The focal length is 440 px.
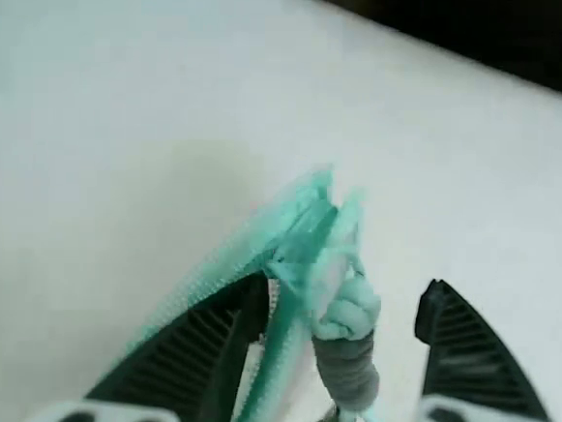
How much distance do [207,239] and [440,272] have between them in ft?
0.57

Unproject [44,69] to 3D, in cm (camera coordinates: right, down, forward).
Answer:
(-21.2, -12.7, 39.1)

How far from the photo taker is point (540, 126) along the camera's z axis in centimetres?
35.7

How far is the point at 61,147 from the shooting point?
36.1 centimetres

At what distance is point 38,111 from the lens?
375 millimetres

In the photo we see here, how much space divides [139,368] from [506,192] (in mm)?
323

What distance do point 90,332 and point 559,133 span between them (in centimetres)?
38.7

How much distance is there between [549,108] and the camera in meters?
0.36

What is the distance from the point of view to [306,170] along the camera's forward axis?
0.35 metres

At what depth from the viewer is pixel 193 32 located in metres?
0.40

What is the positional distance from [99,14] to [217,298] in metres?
0.39

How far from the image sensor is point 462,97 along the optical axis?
0.37 m

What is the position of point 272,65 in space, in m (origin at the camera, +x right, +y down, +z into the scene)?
(-0.008, -0.129, 0.388)

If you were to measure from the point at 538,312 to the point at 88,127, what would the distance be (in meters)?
0.37

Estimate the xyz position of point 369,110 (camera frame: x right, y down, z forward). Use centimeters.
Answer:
(7.5, -8.4, 37.0)

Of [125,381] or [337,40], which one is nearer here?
[125,381]

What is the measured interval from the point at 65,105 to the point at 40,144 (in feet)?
0.14

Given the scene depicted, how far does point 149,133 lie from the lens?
0.36 meters

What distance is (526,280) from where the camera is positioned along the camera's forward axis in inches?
12.36
